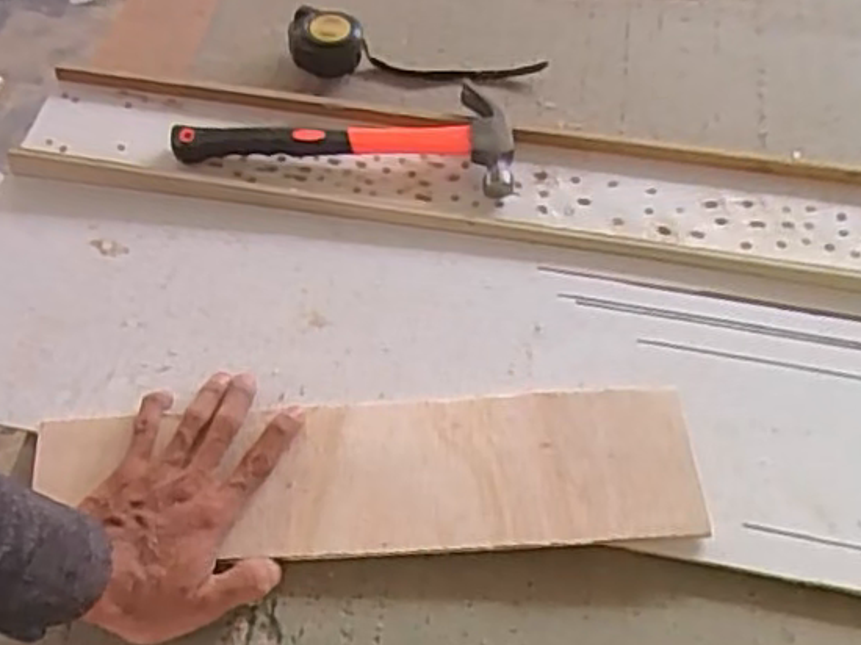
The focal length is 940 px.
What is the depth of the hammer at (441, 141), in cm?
76.1
